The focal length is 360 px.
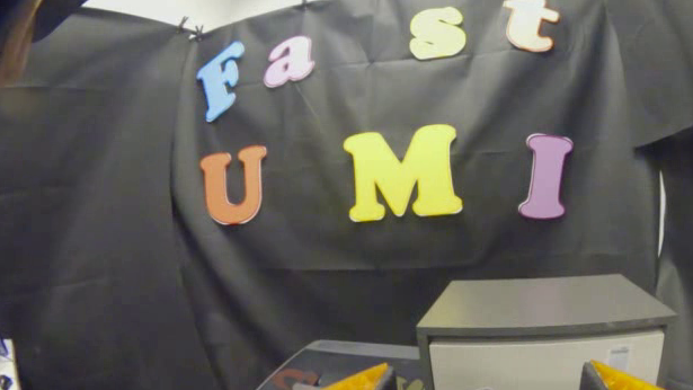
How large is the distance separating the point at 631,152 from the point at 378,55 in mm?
976

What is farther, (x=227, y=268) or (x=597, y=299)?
(x=227, y=268)

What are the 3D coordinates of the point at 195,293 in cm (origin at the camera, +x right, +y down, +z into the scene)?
(-74.1, 46.4, 151.0)

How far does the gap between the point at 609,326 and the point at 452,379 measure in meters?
0.269

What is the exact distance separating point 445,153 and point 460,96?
0.236m

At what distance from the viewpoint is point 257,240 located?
1.421 meters

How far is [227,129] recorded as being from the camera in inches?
60.26

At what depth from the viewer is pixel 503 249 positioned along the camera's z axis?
104.1 cm

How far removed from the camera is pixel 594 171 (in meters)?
0.933

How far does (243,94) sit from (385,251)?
0.990 meters

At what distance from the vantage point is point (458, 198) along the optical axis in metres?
1.100

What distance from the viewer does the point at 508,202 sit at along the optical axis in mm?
1037

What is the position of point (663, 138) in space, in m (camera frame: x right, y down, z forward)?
(0.872, -0.224, 0.736)

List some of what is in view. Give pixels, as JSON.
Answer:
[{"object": "see-through lid", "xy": [325, 364]}]

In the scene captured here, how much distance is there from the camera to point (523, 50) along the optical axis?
107.0 centimetres

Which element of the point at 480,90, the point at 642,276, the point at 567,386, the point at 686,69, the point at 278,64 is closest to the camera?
the point at 567,386

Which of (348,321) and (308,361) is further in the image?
(348,321)

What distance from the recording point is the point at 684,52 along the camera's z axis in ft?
1.718
